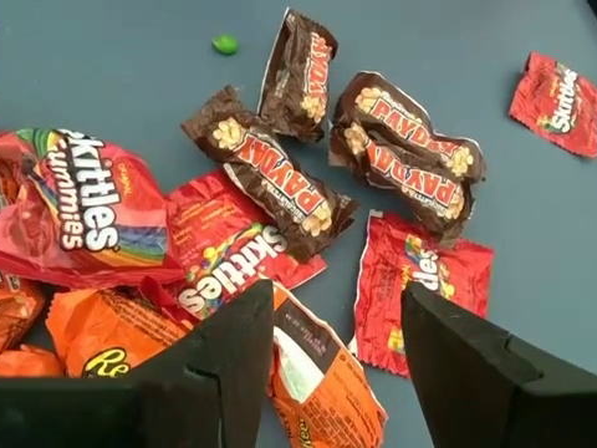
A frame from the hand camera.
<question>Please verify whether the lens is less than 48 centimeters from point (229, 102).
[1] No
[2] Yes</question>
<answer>[2] Yes</answer>
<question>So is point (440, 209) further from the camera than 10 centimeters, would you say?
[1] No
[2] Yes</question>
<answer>[2] Yes</answer>
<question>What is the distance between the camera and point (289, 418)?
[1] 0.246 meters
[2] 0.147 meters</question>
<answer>[2] 0.147 meters</answer>
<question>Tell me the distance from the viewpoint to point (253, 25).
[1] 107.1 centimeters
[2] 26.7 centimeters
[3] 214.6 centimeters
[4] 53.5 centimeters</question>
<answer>[2] 26.7 centimeters</answer>
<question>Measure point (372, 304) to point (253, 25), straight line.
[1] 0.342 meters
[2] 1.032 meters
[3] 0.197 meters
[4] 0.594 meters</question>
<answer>[3] 0.197 meters</answer>
